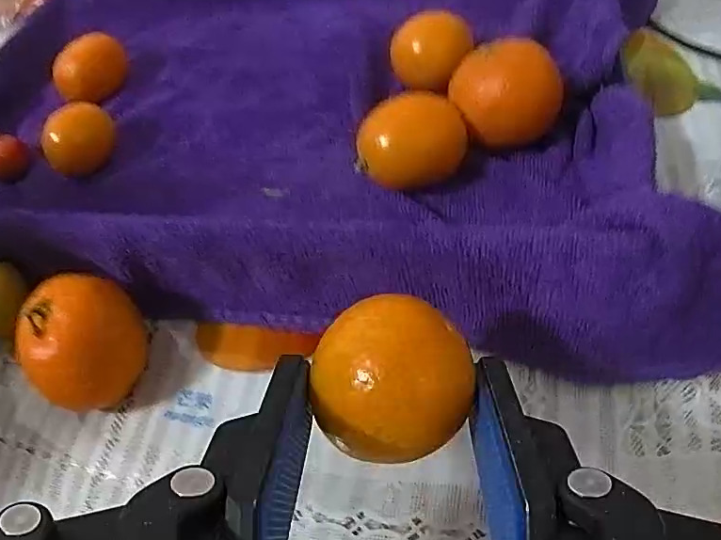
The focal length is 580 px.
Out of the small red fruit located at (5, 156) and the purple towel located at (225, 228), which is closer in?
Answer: the purple towel
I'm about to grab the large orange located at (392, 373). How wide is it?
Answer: 0.032 m
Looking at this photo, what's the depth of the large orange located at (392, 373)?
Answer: 0.106 m
